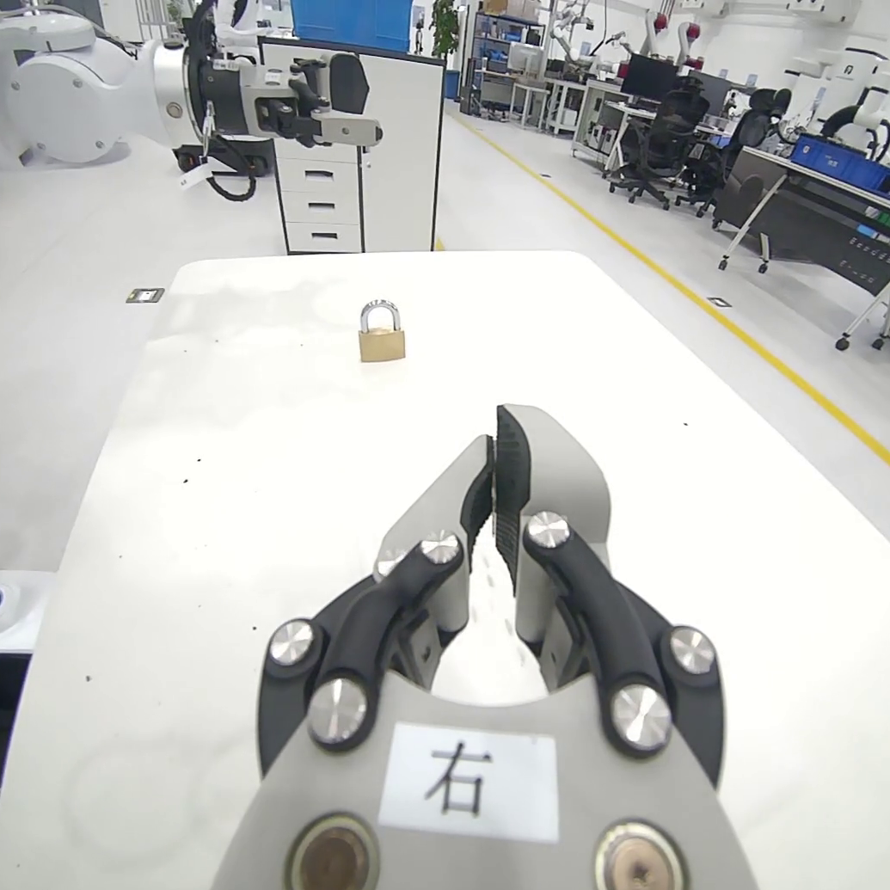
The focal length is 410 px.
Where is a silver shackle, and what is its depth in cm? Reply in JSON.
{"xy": [378, 303], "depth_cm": 39.0}
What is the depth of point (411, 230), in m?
1.907
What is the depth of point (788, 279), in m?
2.856
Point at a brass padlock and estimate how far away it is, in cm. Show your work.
Location: (378, 345)
Edges: (359, 332), (400, 328)
Apparent size = √((400 − 359)² + (332 − 328)²) = 41 px
Physical size ≈ 4.0 cm
Depth = focal length × physical size ÷ apparent size = 410 × 4.0 ÷ 41 = 40.0 cm
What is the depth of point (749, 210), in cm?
308.1
